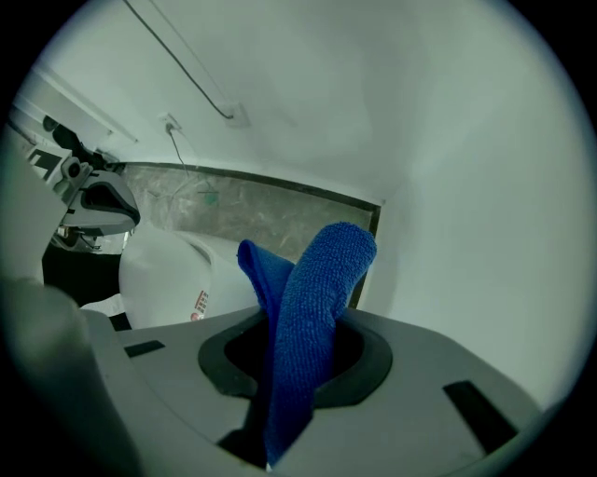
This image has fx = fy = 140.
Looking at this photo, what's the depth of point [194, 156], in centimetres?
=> ~60.7 cm
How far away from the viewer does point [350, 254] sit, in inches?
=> ~3.1 in
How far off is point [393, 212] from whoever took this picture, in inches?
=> ~18.6 in
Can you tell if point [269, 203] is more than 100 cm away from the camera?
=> no
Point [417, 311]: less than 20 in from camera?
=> yes
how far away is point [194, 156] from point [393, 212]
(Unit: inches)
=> ~39.6 in
